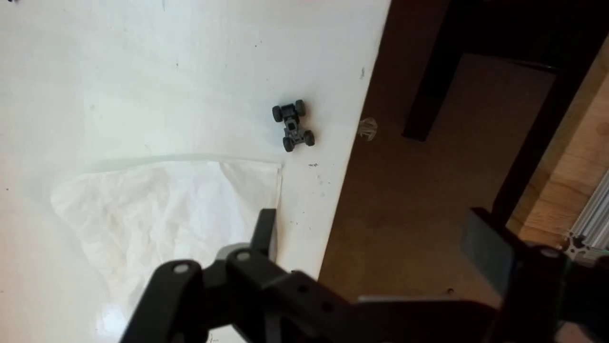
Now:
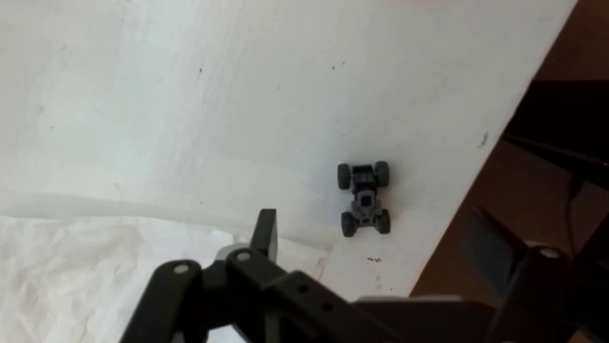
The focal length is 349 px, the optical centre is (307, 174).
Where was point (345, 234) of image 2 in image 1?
[287, 150]
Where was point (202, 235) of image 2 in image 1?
[202, 166]
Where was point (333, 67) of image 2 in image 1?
[255, 45]
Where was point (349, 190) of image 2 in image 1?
[282, 122]
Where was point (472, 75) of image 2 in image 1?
[342, 32]
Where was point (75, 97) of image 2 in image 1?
[109, 96]
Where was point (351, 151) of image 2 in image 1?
[280, 97]
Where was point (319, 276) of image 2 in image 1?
[281, 183]
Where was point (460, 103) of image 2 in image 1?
[340, 52]
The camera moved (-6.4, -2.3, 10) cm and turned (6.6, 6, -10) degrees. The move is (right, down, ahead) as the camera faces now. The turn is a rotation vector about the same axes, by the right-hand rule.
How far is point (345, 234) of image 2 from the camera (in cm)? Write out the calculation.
Same point in image 1: (287, 150)
Lens distortion: small
With the camera's turn undone = (287, 150) rotated by (-6.6, -6, 10) degrees = (251, 184)
Parallax in x = 251 - 345 = -94 px
Pixels from centre = 251 - 307 = -56 px
Depth = (focal length * move right - pixels from centre * move ahead) / parallax = (349 * (-6.4) - (-56) * 10) / (-94) = (-2233.6 - (-560)) / (-94) = -1673.6 / (-94) = 17.8 cm
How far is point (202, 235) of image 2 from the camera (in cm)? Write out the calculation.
Same point in image 1: (202, 166)
Lens distortion: small
With the camera's turn undone = (202, 166) rotated by (-6.6, -6, 10) degrees = (160, 184)
Parallax in y = 184 - 235 = -51 px
Pixels from centre = 184 - 174 = 10 px
Depth = (focal length * move down - pixels from centre * move ahead) / parallax = (349 * (-2.3) - 10 * 10) / (-51) = (-802.7 - 100) / (-51) = -902.7 / (-51) = 17.7 cm
